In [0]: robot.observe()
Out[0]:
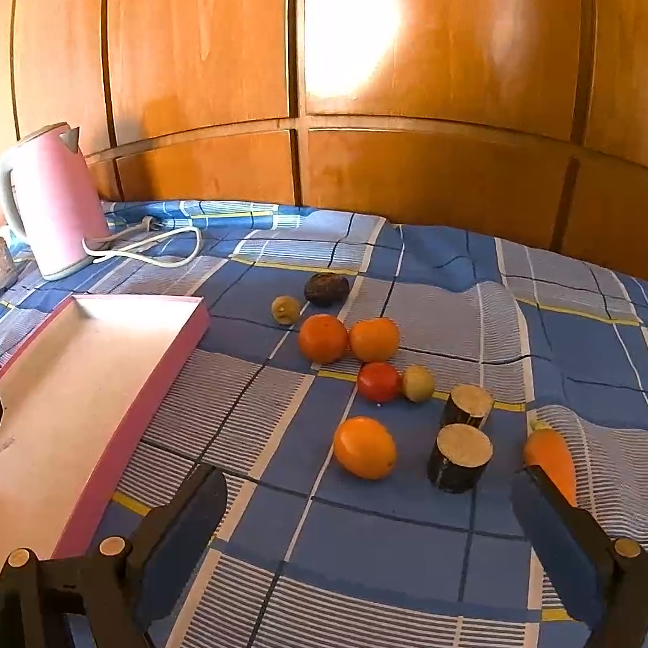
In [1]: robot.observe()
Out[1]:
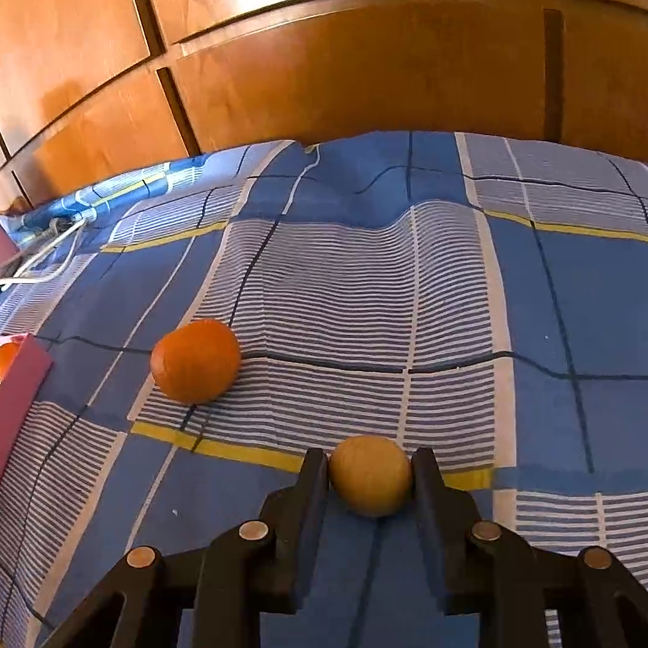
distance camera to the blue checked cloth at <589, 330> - 15.2 cm.
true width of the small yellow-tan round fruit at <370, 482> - 2.5 cm.
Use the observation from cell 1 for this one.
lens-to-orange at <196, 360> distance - 14.3 cm.
